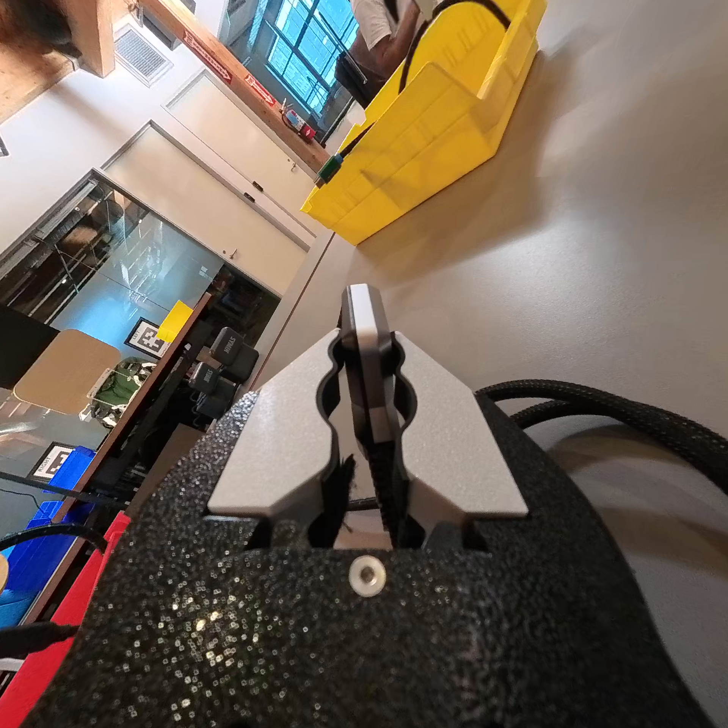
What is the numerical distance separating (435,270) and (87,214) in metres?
4.472

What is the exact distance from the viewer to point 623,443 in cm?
11.3

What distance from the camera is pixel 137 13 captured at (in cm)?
357.7

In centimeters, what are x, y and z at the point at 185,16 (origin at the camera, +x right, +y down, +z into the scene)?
(-156.5, -305.8, 268.4)

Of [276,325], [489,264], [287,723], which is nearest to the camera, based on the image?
[287,723]

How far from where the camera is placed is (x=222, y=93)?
4.216 metres

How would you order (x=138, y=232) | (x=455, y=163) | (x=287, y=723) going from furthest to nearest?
(x=138, y=232), (x=455, y=163), (x=287, y=723)

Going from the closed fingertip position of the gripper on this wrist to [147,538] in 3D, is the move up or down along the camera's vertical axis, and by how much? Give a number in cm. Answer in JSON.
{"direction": "down", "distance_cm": 4.8}

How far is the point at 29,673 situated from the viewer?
23.8 cm

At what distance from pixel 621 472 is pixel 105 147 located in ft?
16.265

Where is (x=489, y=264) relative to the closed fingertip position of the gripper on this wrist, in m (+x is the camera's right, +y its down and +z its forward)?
(0.092, -0.058, 0.073)

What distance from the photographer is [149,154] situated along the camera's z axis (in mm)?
3615

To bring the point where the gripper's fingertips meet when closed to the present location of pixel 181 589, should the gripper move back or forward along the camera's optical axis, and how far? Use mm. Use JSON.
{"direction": "back", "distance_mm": 104}

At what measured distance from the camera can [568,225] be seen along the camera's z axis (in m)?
0.186

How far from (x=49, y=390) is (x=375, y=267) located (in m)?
1.642

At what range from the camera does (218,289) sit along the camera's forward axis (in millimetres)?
3943

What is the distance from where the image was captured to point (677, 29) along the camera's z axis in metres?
0.201

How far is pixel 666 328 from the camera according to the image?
0.121 metres

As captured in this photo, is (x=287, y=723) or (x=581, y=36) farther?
(x=581, y=36)

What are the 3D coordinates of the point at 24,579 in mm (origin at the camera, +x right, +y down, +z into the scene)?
(-1431, 911, 1289)

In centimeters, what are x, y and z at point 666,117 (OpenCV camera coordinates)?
(17.0, -13.9, 17.2)

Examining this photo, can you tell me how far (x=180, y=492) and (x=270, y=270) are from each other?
4.695 metres

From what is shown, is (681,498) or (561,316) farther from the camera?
(561,316)

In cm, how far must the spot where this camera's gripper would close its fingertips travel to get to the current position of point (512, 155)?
25.6

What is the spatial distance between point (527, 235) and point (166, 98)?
538.4cm

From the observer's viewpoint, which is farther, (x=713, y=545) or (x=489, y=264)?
(x=489, y=264)
